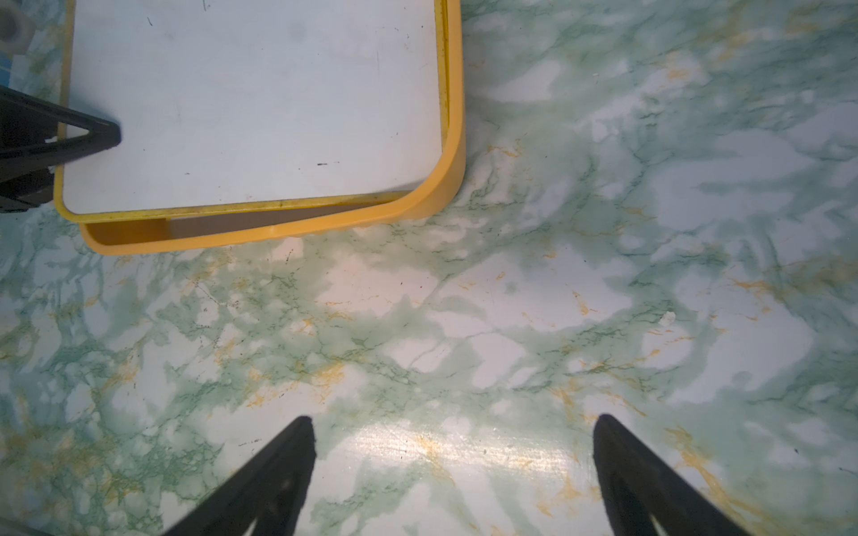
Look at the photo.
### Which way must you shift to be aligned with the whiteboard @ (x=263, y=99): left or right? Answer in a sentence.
To reach the whiteboard @ (x=263, y=99), the hand has to go left.

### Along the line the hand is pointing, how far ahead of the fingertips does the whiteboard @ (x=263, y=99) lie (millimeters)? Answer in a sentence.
The whiteboard @ (x=263, y=99) lies ahead of the gripper tips, along the gripper axis, by 152 millimeters.

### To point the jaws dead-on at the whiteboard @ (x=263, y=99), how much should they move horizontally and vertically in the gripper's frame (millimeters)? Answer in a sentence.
To center the whiteboard @ (x=263, y=99) on the tool axis, the gripper moves 117 millimeters to the left and 90 millimeters up.

